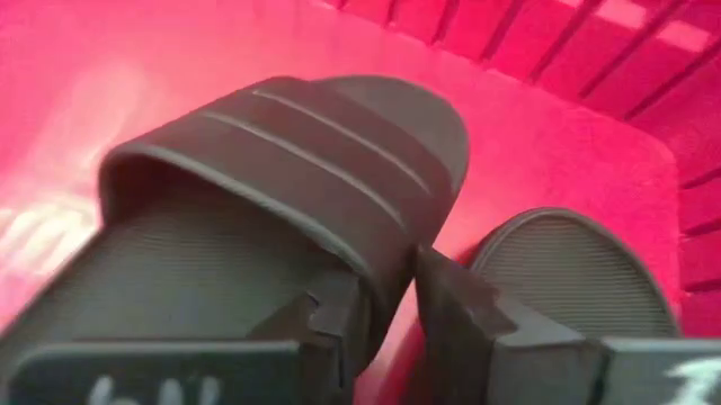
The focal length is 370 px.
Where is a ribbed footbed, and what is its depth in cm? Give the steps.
Pixel: (552, 260)
Endpoints: (497, 229), (675, 328)
Size in pixels = √((675 − 497)² + (328 − 229)²) = 204 px
True size ≈ 7.9 cm
Depth = focal length × true size / size in pixels = 370 × 7.9 / 204 = 14.3 cm
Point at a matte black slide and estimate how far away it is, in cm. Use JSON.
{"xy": [276, 200], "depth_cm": 9.9}
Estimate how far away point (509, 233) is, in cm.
13.7
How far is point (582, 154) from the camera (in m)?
0.23
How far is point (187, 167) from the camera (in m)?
0.10
